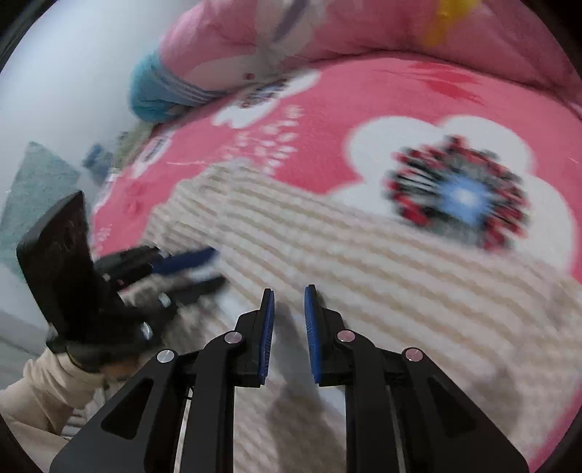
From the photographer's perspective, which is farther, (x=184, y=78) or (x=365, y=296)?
(x=184, y=78)

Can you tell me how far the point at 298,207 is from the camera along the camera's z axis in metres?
0.156

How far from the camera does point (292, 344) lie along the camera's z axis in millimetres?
112

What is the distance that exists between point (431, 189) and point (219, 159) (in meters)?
0.294

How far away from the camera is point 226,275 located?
159 millimetres

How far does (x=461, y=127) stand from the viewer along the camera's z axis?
15.3 cm

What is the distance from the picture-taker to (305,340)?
0.361 feet

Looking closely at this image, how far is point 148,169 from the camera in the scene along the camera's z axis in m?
0.516

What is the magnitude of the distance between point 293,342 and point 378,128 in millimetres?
214

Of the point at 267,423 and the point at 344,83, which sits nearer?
the point at 267,423

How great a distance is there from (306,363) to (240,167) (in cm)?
19.1

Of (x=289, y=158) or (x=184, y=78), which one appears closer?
(x=289, y=158)

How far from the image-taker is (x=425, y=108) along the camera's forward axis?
182 mm

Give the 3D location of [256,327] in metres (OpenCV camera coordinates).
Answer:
(-0.013, 0.034, 0.084)

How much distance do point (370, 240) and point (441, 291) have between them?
0.049m

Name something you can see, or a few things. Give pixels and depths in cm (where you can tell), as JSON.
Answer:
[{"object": "blue-and-white striped cloth", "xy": [163, 91], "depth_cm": 45.2}, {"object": "pale wall", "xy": [73, 65]}, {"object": "cream sleeve", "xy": [39, 392]}]

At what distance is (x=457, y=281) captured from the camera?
0.276 ft

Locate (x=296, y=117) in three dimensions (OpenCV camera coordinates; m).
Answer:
(0.011, -0.169, 0.275)
